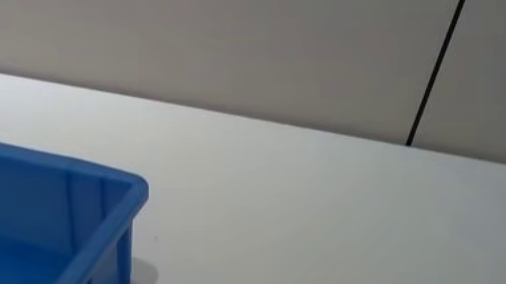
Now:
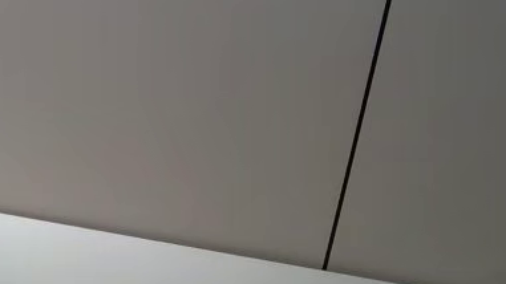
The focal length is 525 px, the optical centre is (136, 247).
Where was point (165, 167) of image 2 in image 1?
[230, 23]
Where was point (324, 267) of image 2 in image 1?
[408, 143]
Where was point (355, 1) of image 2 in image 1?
out of view
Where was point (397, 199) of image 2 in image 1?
out of view
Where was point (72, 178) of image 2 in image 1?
[124, 39]
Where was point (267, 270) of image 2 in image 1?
[343, 144]
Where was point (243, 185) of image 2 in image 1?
[322, 43]
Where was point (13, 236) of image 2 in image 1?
[60, 105]
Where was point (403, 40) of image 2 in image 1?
out of view
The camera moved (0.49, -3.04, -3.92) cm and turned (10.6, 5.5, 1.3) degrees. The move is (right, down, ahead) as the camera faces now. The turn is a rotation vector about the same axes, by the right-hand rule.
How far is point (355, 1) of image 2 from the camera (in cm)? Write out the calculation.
Match in image 1: out of view, so can't triangulate
Estimated depth ≈ 43.1 cm
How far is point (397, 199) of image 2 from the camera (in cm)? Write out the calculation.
Match in image 1: out of view, so can't triangulate
Estimated depth ≈ 49.4 cm
